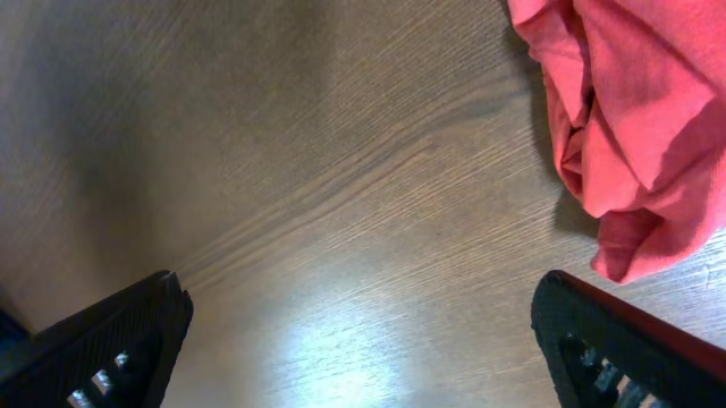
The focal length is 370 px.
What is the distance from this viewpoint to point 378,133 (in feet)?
0.83

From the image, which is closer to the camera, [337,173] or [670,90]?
[670,90]

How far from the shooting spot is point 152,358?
0.290ft

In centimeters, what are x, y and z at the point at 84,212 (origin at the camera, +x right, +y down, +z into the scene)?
(-29.6, 1.0, 39.3)

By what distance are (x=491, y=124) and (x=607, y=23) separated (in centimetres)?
7.8

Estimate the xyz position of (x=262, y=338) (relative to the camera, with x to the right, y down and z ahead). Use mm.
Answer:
(-98, 137, 371)

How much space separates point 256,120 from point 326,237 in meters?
0.11

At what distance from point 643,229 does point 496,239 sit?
8.3cm

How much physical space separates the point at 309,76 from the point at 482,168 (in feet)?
0.43

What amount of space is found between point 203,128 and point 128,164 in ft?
0.34

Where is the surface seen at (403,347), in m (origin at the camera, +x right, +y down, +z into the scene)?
(0.037, 0.124, 0.314)

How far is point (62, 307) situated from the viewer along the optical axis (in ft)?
1.59

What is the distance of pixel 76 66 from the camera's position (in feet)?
1.05

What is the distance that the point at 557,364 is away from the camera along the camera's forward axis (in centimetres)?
8.9

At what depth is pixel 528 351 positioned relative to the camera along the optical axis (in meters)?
0.28

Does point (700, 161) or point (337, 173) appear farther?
point (337, 173)

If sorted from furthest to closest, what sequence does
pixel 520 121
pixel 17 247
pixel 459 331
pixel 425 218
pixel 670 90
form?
pixel 17 247 → pixel 459 331 → pixel 425 218 → pixel 520 121 → pixel 670 90

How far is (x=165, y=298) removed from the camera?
9.0cm

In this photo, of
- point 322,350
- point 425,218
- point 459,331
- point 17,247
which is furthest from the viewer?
point 17,247

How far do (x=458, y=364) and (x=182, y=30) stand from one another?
34.0 centimetres

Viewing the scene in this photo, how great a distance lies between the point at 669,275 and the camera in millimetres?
224

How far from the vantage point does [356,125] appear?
25.5 centimetres

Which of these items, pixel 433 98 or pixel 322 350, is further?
pixel 322 350
